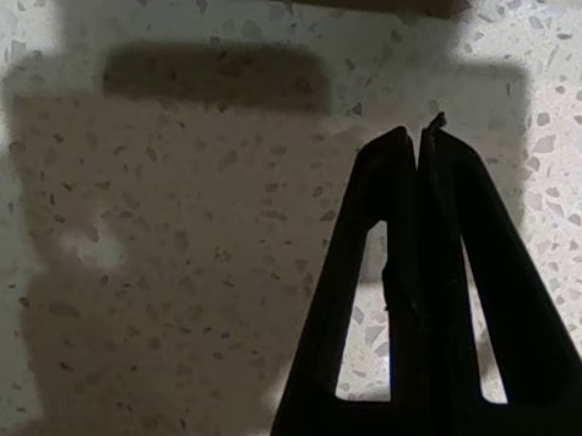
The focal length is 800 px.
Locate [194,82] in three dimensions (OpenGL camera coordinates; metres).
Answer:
(-0.022, 0.031, -0.180)

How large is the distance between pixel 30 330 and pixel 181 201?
54 millimetres

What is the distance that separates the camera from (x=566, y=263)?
7.58 inches

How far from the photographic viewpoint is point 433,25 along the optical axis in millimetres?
173

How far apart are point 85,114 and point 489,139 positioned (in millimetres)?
93

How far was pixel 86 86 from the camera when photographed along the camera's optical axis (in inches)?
7.17

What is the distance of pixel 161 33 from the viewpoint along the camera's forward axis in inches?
6.96

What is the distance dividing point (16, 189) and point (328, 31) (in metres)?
0.083

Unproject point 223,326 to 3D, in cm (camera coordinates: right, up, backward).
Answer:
(-1.7, -2.7, -20.5)

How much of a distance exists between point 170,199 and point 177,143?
14 mm

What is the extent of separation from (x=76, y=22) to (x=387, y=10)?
2.69 inches

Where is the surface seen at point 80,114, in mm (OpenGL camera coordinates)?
(-48, 24, -185)

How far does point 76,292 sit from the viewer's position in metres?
0.203

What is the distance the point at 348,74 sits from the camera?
7.00 inches

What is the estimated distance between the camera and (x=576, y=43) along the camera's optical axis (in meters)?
0.172

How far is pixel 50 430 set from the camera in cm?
22.1

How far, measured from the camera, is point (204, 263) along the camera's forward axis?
198 mm
